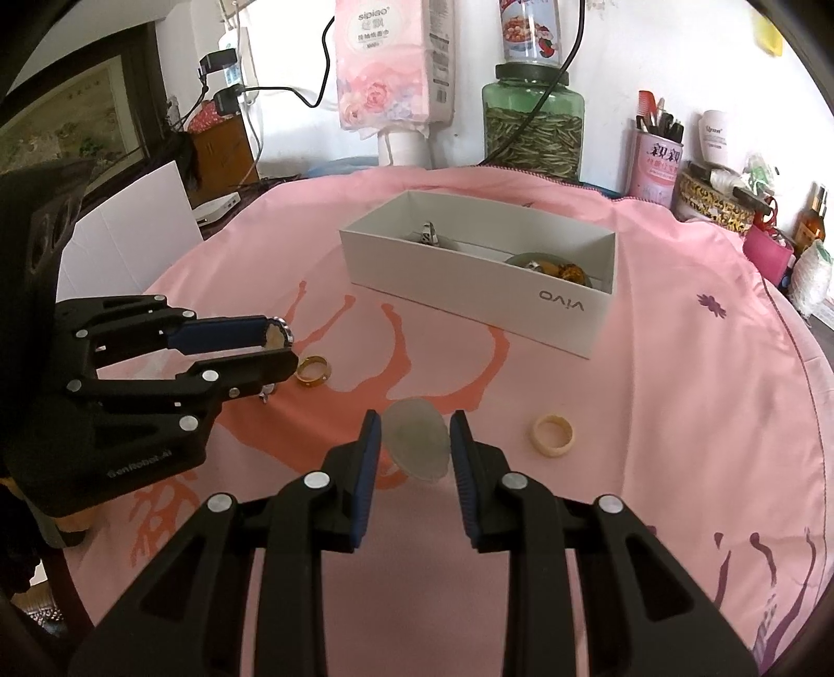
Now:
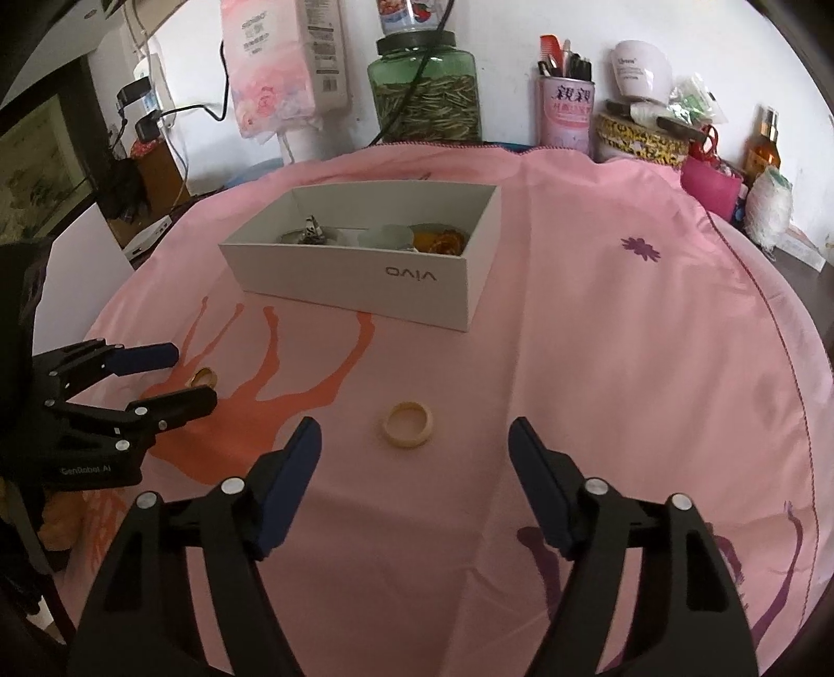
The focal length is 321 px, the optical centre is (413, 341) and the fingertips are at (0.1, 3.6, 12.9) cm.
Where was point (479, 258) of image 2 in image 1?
[608, 296]
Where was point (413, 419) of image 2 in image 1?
[556, 431]
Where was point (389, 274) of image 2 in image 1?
[541, 297]
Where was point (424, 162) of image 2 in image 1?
[531, 191]
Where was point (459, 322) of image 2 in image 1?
[584, 349]
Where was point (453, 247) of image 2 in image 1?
[579, 281]
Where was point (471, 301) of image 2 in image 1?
[597, 332]
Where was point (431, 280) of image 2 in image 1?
[579, 310]
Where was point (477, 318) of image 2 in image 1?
[596, 348]
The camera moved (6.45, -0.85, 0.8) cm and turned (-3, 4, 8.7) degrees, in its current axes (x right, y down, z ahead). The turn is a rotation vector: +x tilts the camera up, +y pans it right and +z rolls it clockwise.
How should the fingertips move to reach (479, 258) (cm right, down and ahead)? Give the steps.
In image 1: (608, 296)
Lens distortion: too large to triangulate
Depth by eye ≈ 16.3 cm
Right of the camera ≈ 3.5 cm
Down from the camera ≈ -4.4 cm
From the fingertips = (right, down, depth) - fingertips = (3.5, -4.4, 16.3) - (0.1, 3.6, 12.9) = (3.4, -8.0, 3.4) cm
If I closed now, would that point be between the fingertips? no
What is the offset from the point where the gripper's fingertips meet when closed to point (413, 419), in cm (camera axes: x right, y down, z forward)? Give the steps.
In image 1: (556, 431)
Lens distortion: too large to triangulate
Depth by eye ≈ 13.9 cm
Right of the camera = (x - centre x) × depth / focal length = (413 - 413) × 13.9 / 321 = 0.0 cm
Down from the camera = (y - centre y) × depth / focal length = (419 - 341) × 13.9 / 321 = 3.4 cm
From the fingertips = (right, down, depth) - fingertips = (0.0, 3.4, 13.9) - (0.1, 3.6, 12.9) = (-0.1, -0.2, 1.0) cm
If I closed now, would that point be between the fingertips? maybe
